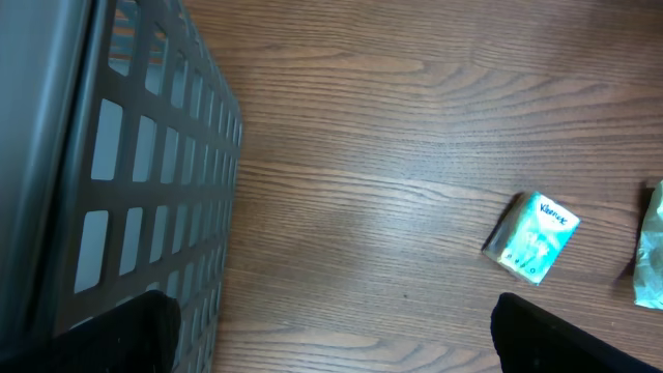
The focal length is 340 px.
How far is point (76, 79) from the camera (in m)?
0.085
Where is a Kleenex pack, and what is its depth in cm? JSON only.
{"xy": [537, 227], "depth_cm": 30.6}
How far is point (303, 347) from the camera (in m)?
0.338
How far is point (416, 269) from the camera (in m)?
0.337
